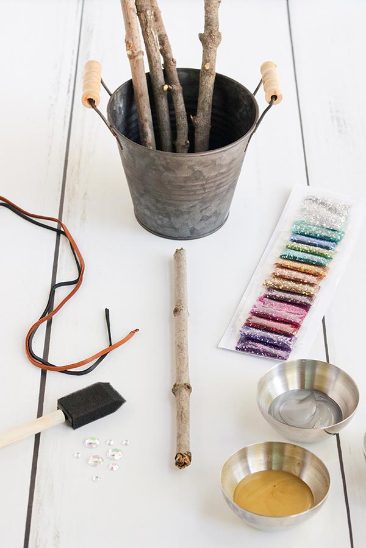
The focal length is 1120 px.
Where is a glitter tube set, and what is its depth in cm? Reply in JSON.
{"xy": [294, 279], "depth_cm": 103.9}
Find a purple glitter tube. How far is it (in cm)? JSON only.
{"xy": [262, 350], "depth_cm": 98.0}
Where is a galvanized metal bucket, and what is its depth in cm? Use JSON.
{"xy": [190, 174], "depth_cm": 100.9}
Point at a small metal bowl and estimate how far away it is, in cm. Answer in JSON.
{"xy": [276, 462], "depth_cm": 88.8}
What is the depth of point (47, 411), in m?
0.935
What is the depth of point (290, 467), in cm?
88.5
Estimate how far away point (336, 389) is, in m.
0.937
